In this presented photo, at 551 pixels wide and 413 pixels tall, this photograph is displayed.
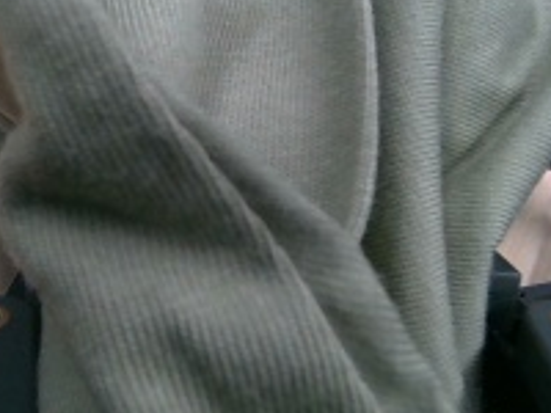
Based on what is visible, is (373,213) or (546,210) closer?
(373,213)

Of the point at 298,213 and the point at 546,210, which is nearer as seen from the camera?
the point at 298,213

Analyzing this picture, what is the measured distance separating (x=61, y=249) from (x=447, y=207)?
4.6 centimetres

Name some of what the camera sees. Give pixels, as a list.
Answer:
- cloth (268, 161)

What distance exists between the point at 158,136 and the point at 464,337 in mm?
46

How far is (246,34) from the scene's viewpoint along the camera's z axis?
0.229 feet

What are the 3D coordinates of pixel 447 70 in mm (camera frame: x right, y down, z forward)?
(20, -17, 75)

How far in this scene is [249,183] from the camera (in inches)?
2.41

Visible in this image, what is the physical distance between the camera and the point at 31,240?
0.200 ft

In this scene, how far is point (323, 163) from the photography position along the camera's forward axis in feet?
0.228

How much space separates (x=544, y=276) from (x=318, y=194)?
0.386 meters

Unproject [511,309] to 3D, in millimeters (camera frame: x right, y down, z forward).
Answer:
(30, 13, 83)

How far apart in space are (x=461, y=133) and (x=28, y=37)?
0.168ft

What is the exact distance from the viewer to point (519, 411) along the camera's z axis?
0.078 m

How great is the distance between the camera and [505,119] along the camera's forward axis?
79 millimetres

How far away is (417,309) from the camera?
70 millimetres

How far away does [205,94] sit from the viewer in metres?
0.067
